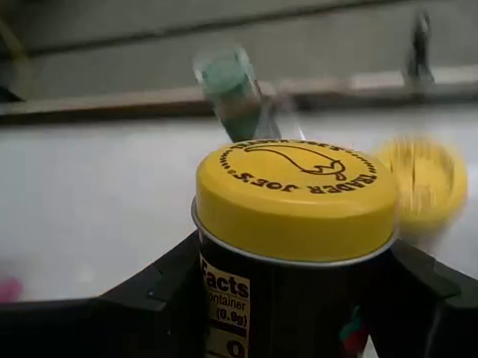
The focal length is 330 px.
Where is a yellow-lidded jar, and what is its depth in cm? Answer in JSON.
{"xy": [295, 200], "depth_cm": 6.4}
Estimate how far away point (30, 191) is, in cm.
41.6
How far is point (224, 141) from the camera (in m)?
0.360
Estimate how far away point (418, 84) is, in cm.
29.1
